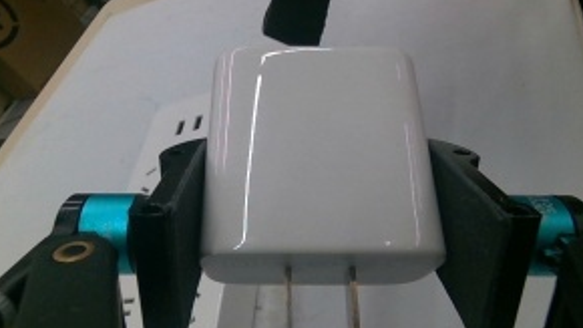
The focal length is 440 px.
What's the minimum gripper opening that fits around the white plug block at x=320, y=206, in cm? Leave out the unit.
4.8
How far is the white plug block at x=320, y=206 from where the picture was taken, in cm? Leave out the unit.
8.9
